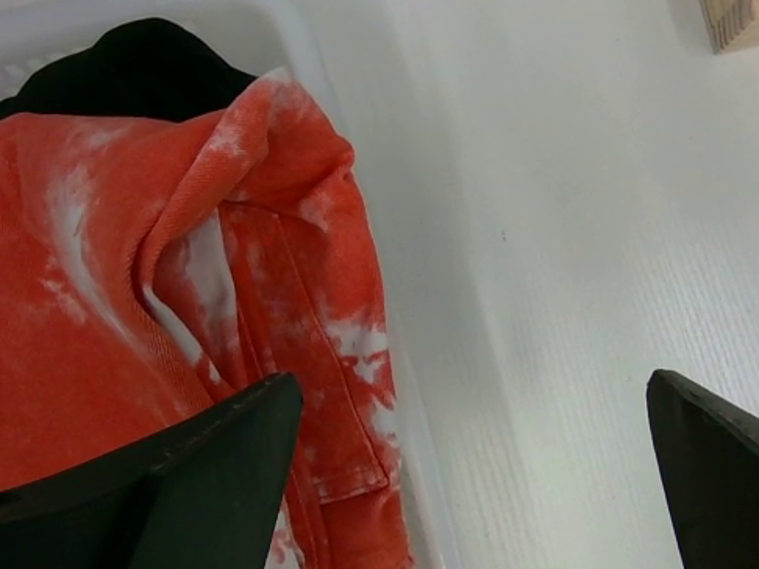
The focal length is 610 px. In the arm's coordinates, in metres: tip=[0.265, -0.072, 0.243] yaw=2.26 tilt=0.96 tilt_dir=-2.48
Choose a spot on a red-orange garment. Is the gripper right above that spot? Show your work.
Red-orange garment: at (152, 264)
Spot straight below the gripper: (457, 373)
Error right in the image ≈ -0.093 m
Error up in the image ≈ 0.034 m
Image right, in the arm's axes = (cos(yaw), sin(yaw)) = (cos(2.26), sin(2.26)) = (-0.636, 0.772)
Image up, in the arm's axes = (-sin(yaw), cos(yaw)) = (-0.772, -0.636)
Move = error right × image right + error up × image up = -0.093 × (-0.636, 0.772) + 0.034 × (-0.772, -0.636) = (0.033, -0.093) m
Target = tip + move = (0.265, -0.072) + (0.033, -0.093) = (0.298, -0.165) m
Length of the move = √(0.033² + (-0.093)²) = 0.099 m
Lined up (within 0.02 m)? 0.099 ≥ 0.02, so no
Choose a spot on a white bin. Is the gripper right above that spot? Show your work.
White bin: at (238, 14)
Spot straight below the gripper: (457, 373)
Error right in the image ≈ -0.102 m
Error up in the image ≈ 0.163 m
Image right, in the arm's axes = (cos(yaw), sin(yaw)) = (cos(2.26), sin(2.26)) = (-0.636, 0.772)
Image up, in the arm's axes = (-sin(yaw), cos(yaw)) = (-0.772, -0.636)
Move = error right × image right + error up × image up = -0.102 × (-0.636, 0.772) + 0.163 × (-0.772, -0.636) = (-0.061, -0.182) m
Target = tip + move = (0.265, -0.072) + (-0.061, -0.182) = (0.204, -0.254) m
Length of the move = √((-0.061)² + (-0.182)²) = 0.192 m
Lined up (within 0.02 m)? 0.192 ≥ 0.02, so no
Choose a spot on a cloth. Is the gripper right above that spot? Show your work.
Cloth: at (149, 69)
Spot straight below the gripper: (457, 373)
Error right in the image ≈ -0.130 m
Error up in the image ≈ 0.125 m
Image right, in the arm's axes = (cos(yaw), sin(yaw)) = (cos(2.26), sin(2.26)) = (-0.636, 0.772)
Image up, in the arm's axes = (-sin(yaw), cos(yaw)) = (-0.772, -0.636)
Move = error right × image right + error up × image up = -0.130 × (-0.636, 0.772) + 0.125 × (-0.772, -0.636) = (-0.014, -0.180) m
Target = tip + move = (0.265, -0.072) + (-0.014, -0.180) = (0.251, -0.252) m
Length of the move = √((-0.014)² + (-0.180)²) = 0.181 m
Lined up (within 0.02 m)? 0.181 ≥ 0.02, so no
